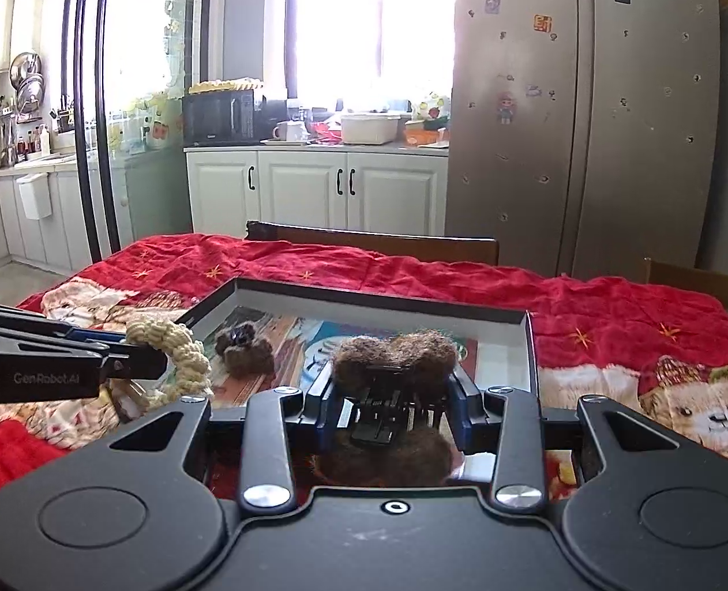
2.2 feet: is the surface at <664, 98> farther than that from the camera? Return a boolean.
True
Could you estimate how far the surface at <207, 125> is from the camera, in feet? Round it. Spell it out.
Six feet
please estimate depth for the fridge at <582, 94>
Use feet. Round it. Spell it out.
Four feet
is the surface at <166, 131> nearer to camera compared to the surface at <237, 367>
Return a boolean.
False
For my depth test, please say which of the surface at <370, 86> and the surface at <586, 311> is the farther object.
The surface at <370, 86>
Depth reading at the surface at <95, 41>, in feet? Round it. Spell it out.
Four feet
